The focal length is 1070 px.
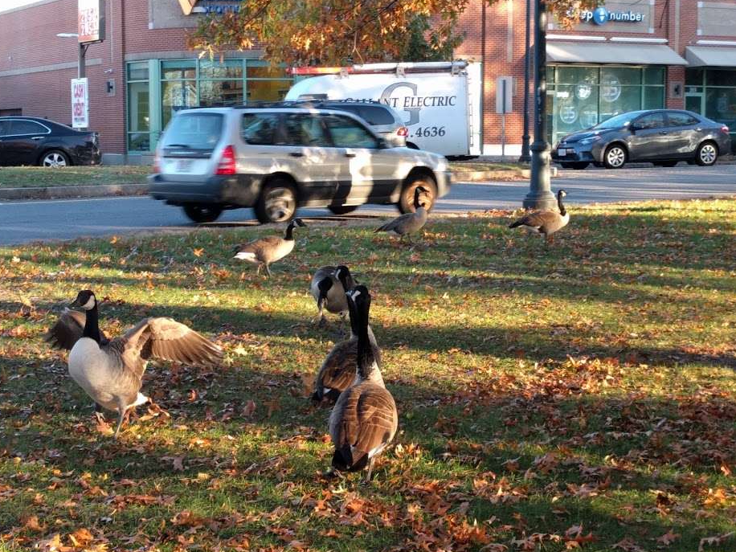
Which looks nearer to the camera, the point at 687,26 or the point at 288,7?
the point at 288,7

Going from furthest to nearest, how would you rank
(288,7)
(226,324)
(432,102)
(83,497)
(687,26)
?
(687,26) > (432,102) > (288,7) > (226,324) > (83,497)

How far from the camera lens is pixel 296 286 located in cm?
1119

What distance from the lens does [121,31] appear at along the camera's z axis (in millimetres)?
43135

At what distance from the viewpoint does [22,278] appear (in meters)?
11.5

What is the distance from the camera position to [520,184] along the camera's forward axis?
25.6 m

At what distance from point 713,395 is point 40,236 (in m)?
10.7

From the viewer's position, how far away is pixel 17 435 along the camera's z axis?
6746mm

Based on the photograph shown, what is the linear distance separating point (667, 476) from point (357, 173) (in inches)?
462

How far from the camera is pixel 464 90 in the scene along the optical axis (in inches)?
1300

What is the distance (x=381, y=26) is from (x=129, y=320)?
4627 millimetres

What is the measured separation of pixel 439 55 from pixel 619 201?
20.0 metres

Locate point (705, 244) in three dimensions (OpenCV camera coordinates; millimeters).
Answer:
(4246, -395, 13427)

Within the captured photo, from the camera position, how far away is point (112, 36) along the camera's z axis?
43.7 m

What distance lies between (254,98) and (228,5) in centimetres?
364

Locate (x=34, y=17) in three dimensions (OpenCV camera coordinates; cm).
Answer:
(-1576, -1221, 5036)

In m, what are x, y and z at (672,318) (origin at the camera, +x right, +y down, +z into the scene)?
(2.72, 0.38, 9.53)

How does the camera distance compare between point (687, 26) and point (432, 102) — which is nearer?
point (432, 102)

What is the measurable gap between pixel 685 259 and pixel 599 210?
4.66 meters

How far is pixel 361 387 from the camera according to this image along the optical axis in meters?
5.90

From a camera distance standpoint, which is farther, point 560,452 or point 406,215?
point 406,215

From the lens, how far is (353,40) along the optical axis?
12.2 metres

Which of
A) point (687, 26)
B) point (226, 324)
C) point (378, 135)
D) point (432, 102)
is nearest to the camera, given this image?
point (226, 324)
